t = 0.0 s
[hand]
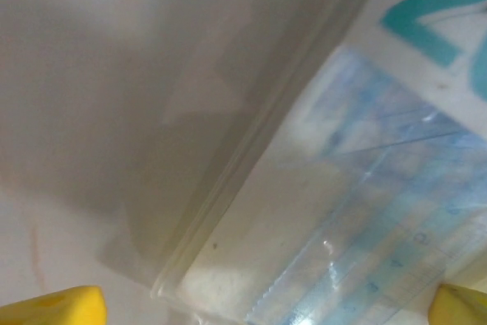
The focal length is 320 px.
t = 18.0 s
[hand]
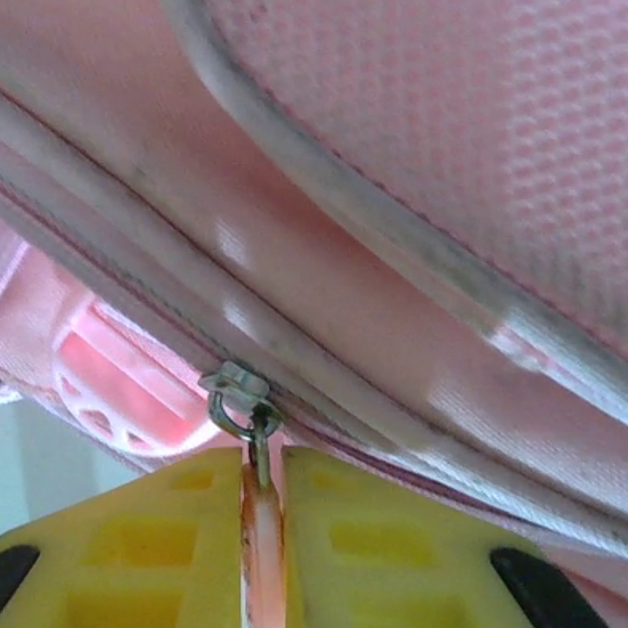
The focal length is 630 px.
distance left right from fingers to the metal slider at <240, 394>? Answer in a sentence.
To be in line with the metal slider at <240, 394>, the fingertips should slide 0.4 cm to the left.

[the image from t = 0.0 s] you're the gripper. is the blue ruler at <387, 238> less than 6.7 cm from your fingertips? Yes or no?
Yes

